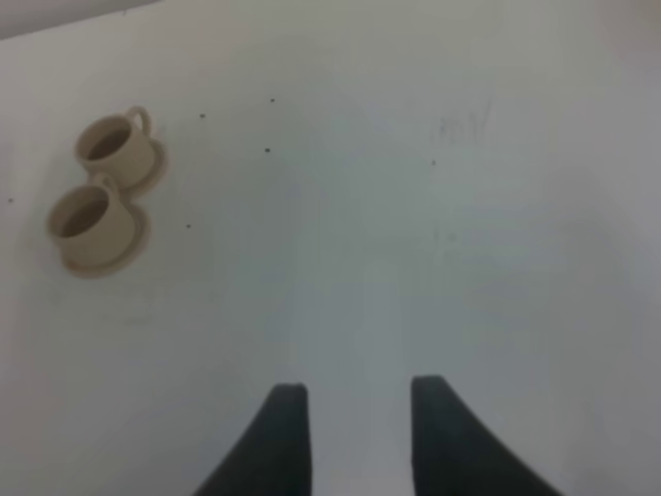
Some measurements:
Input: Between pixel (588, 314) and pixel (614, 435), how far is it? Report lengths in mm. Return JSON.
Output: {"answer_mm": 76}
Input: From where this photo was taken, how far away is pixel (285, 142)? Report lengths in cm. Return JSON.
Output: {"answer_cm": 54.4}
